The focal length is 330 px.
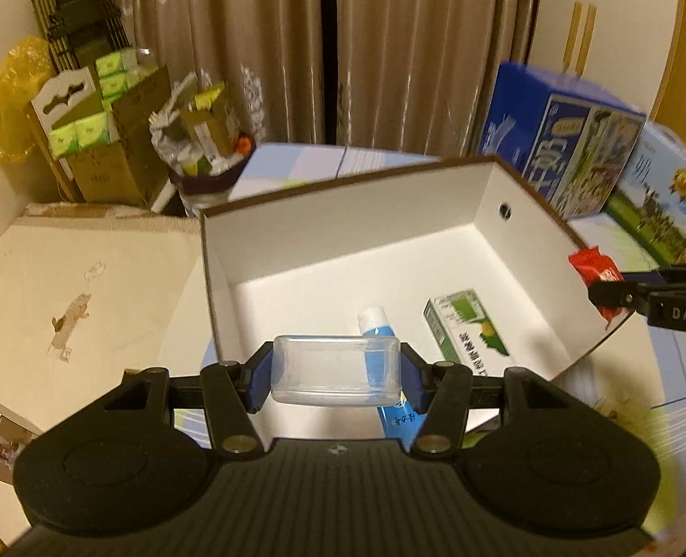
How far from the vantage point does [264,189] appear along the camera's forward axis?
0.438 m

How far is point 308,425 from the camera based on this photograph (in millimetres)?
258

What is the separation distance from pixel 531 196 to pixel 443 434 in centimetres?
30.0

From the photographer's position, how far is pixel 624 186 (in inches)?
15.67

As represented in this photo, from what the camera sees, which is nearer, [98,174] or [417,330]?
[417,330]

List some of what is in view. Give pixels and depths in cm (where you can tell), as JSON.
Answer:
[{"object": "clear plastic case", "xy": [336, 377]}, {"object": "blue tube", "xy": [375, 331]}, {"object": "brown box", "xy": [542, 208], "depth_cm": 28.0}, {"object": "green-and-white carton", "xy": [468, 338], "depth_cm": 28.1}]

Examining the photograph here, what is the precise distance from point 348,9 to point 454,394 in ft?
3.872

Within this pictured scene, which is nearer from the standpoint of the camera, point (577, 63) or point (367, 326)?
point (367, 326)

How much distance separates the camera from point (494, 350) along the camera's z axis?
27.2cm

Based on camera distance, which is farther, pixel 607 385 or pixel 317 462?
pixel 607 385

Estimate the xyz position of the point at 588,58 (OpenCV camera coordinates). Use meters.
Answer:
(0.623, -0.570, 0.543)

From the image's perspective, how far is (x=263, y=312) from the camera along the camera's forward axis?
0.323 meters

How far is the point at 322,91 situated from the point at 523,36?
2.520ft

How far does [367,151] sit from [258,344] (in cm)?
35.5

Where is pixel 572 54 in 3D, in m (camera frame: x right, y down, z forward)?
(0.633, -0.628, 0.613)

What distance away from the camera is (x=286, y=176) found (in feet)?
1.507

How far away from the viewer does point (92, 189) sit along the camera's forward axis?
0.783 meters

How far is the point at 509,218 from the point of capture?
32.8 cm
